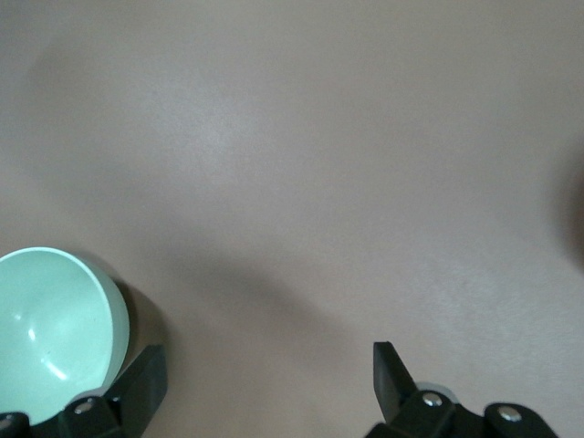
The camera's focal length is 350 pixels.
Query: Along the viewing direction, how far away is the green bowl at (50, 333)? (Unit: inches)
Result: 11.8 inches
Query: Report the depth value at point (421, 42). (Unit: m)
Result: 0.300 meters
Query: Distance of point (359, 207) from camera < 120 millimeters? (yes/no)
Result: no
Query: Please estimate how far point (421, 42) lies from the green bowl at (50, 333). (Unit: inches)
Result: 15.9 inches
